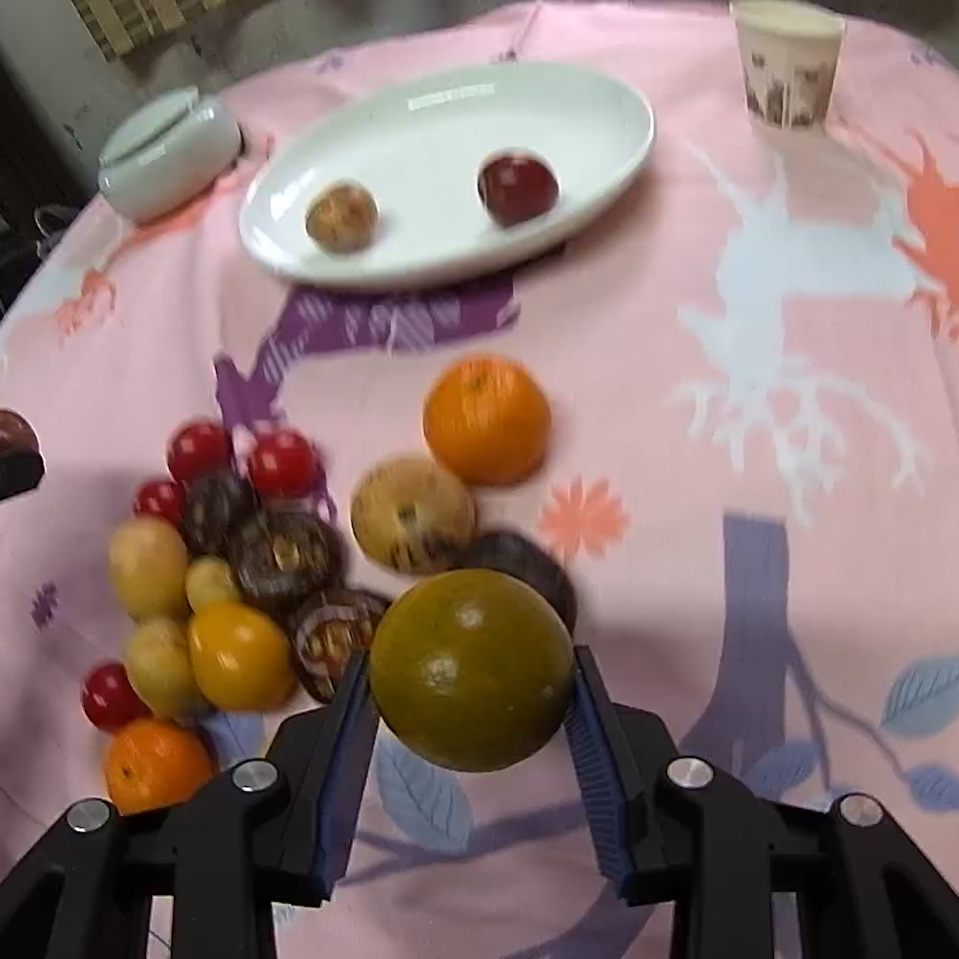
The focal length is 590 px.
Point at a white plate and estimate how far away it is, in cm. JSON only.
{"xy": [416, 145], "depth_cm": 34.6}
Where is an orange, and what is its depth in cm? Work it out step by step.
Location: (484, 411)
Edges: (487, 356), (487, 485)
Size in the image = 485 - 356 = 129 px
Real size ≈ 4.7 cm
Depth = focal length · real size / size in the image = 590 · 4.7 / 129 = 21.5 cm
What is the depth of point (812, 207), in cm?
24.0
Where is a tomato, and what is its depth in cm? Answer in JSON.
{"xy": [283, 463], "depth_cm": 22.8}
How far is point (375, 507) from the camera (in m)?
0.195
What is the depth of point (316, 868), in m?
0.061
